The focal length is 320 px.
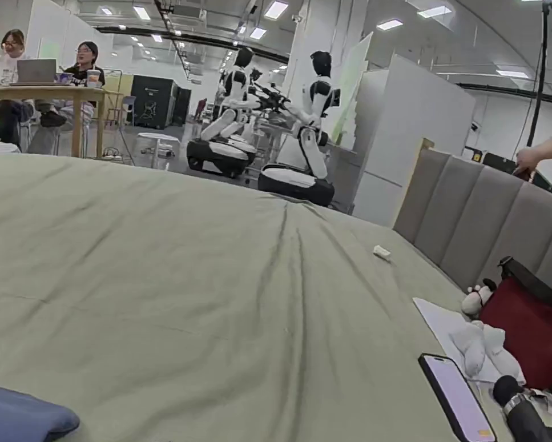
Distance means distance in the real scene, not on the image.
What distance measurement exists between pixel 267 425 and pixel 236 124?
3.805m

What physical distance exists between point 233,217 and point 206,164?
10.323ft

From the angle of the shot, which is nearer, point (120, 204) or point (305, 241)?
point (120, 204)

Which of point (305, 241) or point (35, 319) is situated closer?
point (35, 319)

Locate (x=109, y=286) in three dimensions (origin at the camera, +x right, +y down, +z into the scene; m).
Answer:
(-0.193, 0.073, 0.339)

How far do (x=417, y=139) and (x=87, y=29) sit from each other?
322.23 inches

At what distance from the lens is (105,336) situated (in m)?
0.262

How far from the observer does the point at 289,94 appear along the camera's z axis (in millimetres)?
5797

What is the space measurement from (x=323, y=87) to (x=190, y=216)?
100.54 inches

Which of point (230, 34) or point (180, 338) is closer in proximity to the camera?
point (180, 338)

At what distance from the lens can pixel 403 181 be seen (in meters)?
3.214

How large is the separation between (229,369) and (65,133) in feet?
9.400

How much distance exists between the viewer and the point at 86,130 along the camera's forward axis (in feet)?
7.961

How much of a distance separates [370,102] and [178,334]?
357.2 centimetres

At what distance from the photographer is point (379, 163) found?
3.161 metres

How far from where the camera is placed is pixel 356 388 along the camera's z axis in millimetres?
322

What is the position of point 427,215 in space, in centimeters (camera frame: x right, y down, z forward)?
(52.2, -4.4, 107.7)

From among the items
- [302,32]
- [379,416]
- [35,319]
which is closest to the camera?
[35,319]

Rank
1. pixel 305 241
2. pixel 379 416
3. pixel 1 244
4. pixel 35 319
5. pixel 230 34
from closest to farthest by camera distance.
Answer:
pixel 35 319, pixel 379 416, pixel 1 244, pixel 305 241, pixel 230 34

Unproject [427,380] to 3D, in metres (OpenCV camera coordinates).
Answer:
(0.218, 0.193, 0.383)

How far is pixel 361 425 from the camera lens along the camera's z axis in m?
0.271

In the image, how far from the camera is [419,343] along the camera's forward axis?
1.545 ft

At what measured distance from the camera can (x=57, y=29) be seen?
18.660ft
